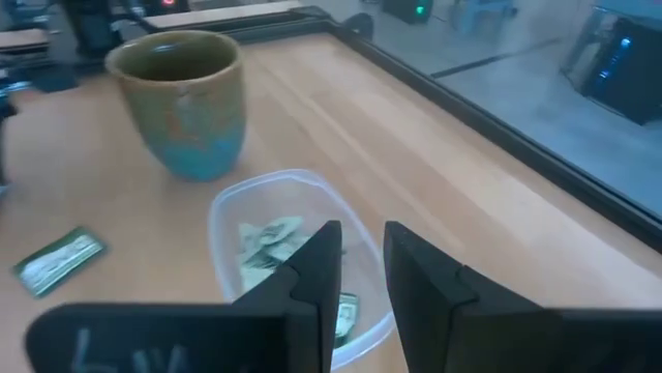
**Question:** What forward advance puts the fingertips level with the bin @ <268, 178>?
**Answer:** 15.9 centimeters.

**Question:** can u tell if the bin @ <268, 178> is left or right of gripper
**Answer:** Left.

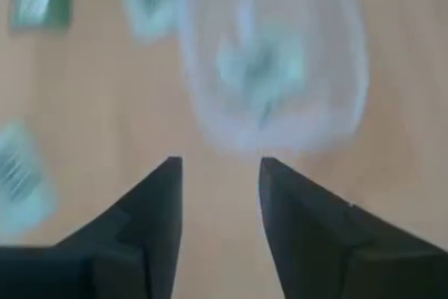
**Question:** What forward advance puts the fingertips level with the bin @ <271, 35>?
**Answer:** 14.9 centimeters.

**Question:** can u tell if the bin @ <271, 35> is left or right of gripper
**Answer:** Right.

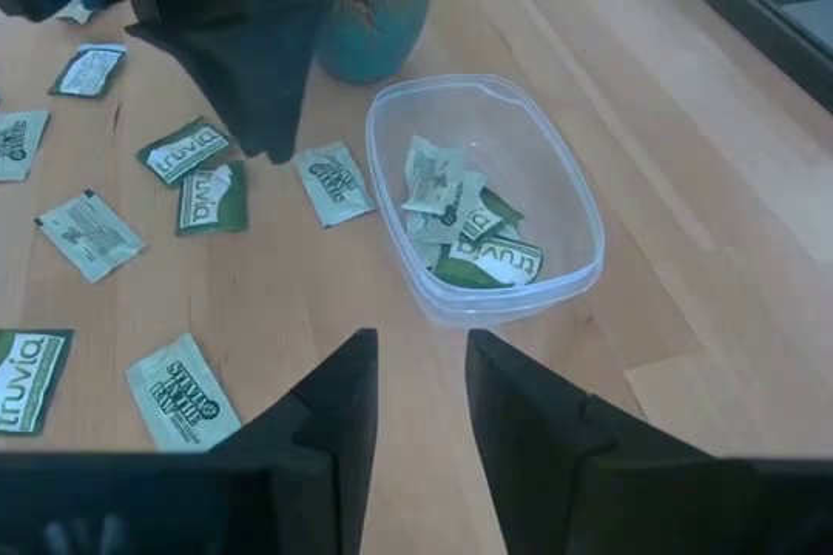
**Question:** What forward advance puts the fingertips level with the packets?
**Answer:** 9.9 centimeters.

**Question:** can u tell if the bin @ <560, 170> is left or right of gripper
**Answer:** Right.

